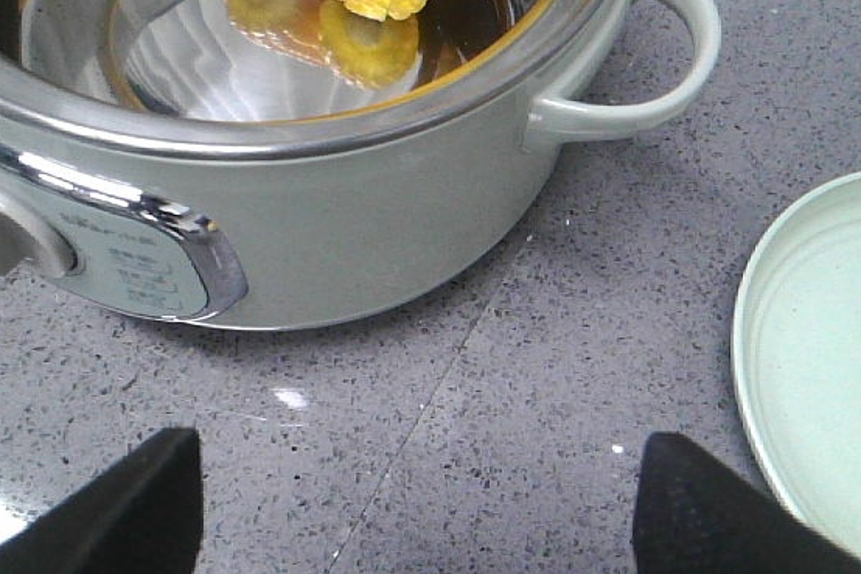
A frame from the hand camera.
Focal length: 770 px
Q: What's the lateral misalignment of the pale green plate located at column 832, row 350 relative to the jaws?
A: Right by 17.1 cm
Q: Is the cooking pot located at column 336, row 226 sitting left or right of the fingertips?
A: Left
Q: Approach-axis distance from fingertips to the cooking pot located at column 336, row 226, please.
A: Approx. 11.2 cm
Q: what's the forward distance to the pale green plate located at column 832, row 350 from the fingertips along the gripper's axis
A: Approx. 19.2 cm
